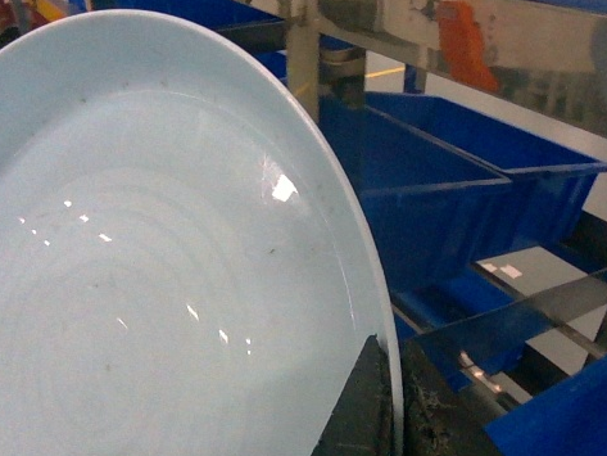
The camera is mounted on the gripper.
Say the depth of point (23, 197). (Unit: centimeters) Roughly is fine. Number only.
16

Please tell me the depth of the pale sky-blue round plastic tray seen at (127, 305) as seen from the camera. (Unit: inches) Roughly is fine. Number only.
5

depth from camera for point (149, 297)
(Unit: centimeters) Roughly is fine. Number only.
13

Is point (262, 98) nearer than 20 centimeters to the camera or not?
Yes.

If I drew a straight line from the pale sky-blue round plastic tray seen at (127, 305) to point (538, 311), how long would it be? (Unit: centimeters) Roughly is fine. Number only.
71

